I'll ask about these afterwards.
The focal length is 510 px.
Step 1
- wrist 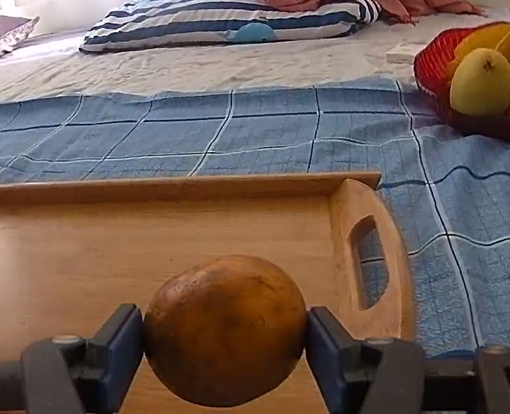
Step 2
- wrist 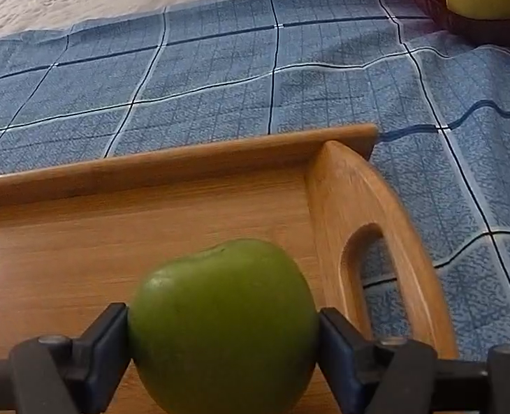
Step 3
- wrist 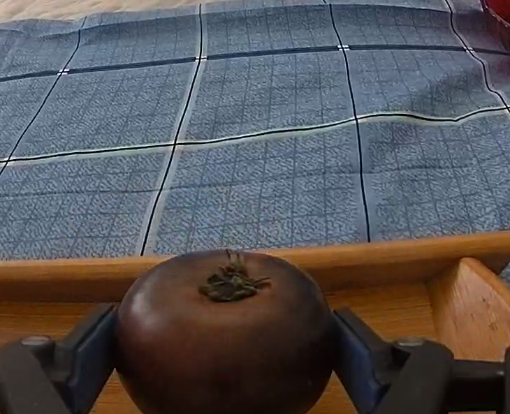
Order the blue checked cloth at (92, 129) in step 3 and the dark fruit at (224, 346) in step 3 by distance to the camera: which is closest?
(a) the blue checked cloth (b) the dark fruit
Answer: (b)
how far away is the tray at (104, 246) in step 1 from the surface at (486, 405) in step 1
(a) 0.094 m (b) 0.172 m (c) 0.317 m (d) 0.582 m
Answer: (c)
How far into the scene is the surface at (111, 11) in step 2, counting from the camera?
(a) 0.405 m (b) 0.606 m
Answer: (b)
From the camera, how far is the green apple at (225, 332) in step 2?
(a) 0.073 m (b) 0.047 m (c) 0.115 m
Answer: (c)
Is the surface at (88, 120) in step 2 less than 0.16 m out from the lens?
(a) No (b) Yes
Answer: (a)
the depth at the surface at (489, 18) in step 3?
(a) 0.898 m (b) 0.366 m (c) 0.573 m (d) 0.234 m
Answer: (b)
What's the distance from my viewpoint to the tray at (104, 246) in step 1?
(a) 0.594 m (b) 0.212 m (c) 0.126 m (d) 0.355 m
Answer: (d)
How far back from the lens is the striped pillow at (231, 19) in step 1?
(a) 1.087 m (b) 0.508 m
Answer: (a)
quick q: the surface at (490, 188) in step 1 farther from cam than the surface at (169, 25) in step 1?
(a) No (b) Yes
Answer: (a)
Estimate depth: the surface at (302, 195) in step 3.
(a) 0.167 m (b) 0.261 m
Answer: (b)
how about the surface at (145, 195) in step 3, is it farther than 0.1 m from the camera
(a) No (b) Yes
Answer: (b)
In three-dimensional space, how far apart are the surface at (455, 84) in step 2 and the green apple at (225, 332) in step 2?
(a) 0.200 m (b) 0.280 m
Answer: (b)
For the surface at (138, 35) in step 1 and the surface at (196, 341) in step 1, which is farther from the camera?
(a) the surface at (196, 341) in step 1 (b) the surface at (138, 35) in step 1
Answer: (b)
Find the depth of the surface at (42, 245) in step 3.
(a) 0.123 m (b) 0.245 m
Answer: (b)
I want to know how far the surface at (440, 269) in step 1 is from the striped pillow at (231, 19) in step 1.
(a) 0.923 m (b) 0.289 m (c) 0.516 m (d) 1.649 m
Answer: (a)
